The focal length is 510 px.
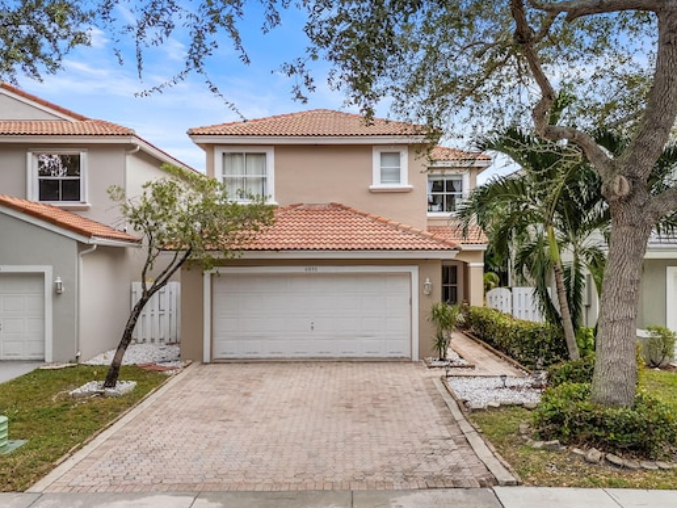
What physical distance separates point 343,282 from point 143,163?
8930 mm

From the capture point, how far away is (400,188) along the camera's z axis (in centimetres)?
1633

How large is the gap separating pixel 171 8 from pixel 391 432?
285 inches

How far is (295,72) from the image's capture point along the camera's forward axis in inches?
324

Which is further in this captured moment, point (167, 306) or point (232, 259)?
point (167, 306)

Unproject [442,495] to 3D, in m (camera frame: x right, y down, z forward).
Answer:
(1.17, 2.70, 5.65)

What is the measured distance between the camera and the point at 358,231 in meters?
14.3

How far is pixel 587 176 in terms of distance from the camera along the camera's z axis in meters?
9.42

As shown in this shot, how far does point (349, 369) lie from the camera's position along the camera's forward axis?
41.7 ft

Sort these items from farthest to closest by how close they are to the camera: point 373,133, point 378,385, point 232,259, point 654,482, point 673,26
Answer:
point 373,133
point 232,259
point 378,385
point 673,26
point 654,482

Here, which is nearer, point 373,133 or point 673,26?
point 673,26

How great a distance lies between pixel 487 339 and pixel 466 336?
165 cm

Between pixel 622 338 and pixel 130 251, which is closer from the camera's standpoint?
pixel 622 338

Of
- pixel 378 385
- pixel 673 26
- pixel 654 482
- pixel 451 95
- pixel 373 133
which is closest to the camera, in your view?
pixel 654 482

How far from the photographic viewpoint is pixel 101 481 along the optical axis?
20.6ft

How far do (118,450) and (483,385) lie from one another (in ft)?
23.7

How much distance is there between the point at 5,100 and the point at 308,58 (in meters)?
14.3

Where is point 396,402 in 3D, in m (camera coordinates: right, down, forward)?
(1.13, 2.85, 9.77)

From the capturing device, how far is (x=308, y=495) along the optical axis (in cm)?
574

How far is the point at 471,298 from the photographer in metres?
20.1

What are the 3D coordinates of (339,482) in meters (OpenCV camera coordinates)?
(0.01, 2.74, 6.11)

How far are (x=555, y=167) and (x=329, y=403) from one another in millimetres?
6133

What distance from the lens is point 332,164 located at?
16.4 metres
